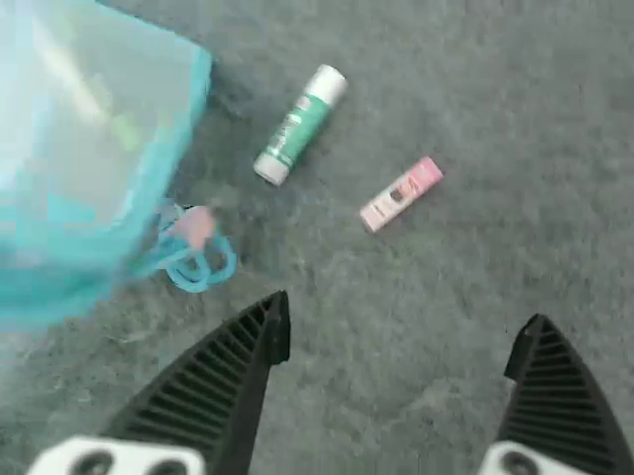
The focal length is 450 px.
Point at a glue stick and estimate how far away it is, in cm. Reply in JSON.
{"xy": [302, 123], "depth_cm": 28.4}
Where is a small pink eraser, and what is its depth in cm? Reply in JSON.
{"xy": [414, 182], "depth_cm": 29.9}
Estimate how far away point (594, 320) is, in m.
0.31
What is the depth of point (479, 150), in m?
0.31
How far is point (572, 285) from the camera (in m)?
0.31
